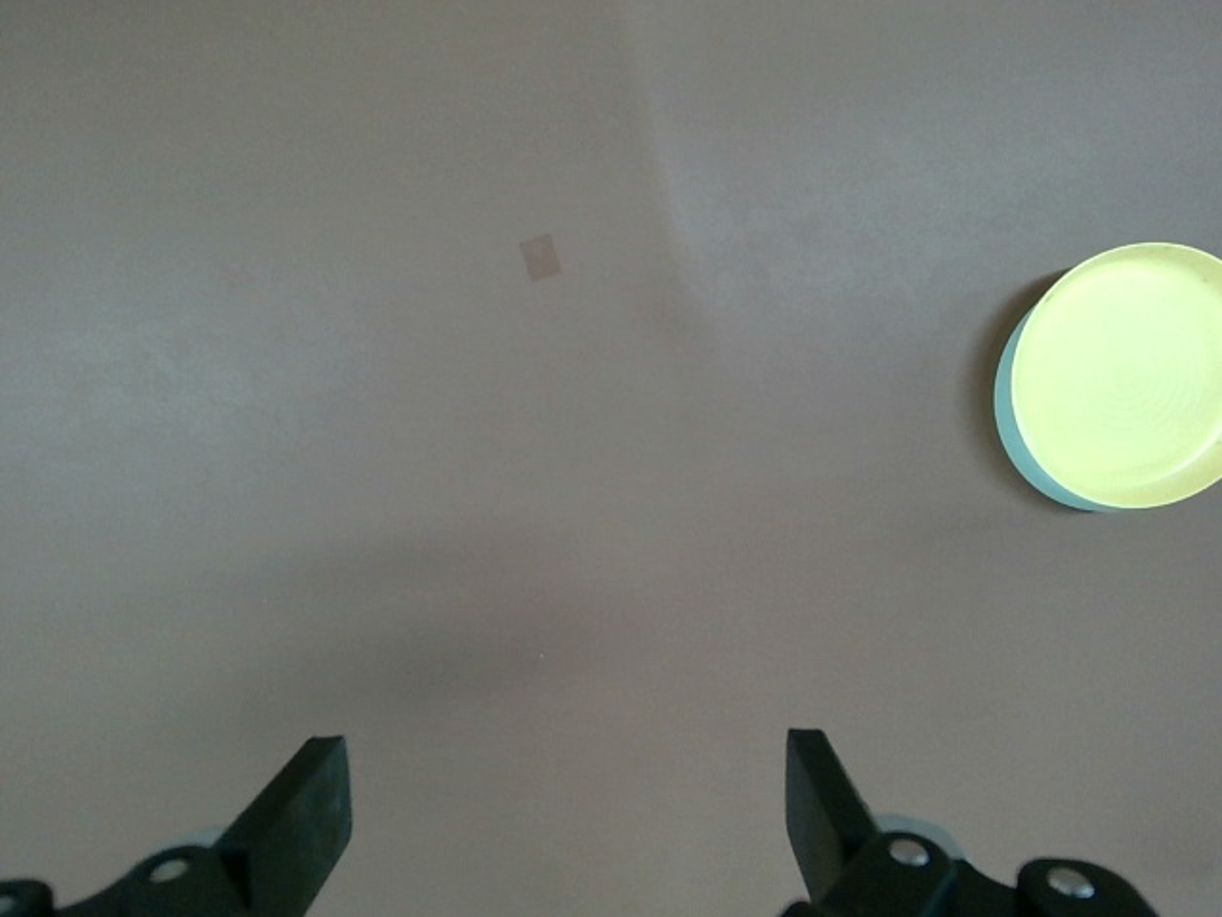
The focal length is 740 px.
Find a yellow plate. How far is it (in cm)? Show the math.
Pixel: (1121, 373)
Endpoints: (1107, 253), (1107, 511)
Size in the image = 511 − 253 = 258 px
Physical size ≈ 18.5 cm
Distance from the camera = focal length × physical size / size in the image = 740 × 18.5 / 258 = 53.1 cm
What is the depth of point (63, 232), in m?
0.550
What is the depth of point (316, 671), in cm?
58.8
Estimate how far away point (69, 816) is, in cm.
60.7
